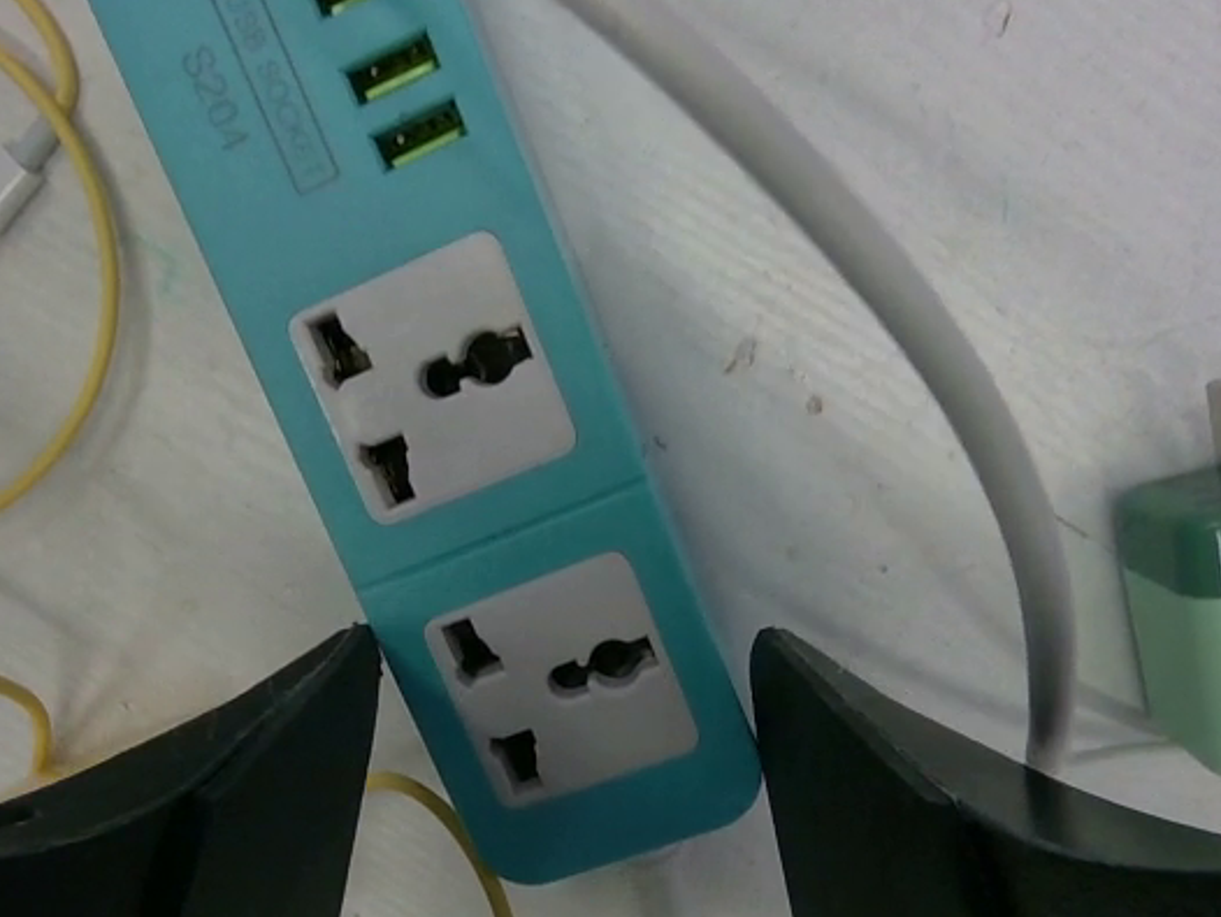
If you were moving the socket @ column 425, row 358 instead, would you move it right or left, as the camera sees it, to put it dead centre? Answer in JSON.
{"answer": "right"}

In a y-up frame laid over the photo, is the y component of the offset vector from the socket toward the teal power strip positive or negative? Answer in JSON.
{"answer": "positive"}

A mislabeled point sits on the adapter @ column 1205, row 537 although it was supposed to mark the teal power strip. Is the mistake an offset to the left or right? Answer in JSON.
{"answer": "right"}

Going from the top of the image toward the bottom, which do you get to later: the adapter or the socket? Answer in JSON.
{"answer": "the adapter"}

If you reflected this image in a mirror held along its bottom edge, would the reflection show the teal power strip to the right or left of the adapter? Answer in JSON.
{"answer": "left"}

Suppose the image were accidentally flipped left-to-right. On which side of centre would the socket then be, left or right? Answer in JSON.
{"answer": "right"}

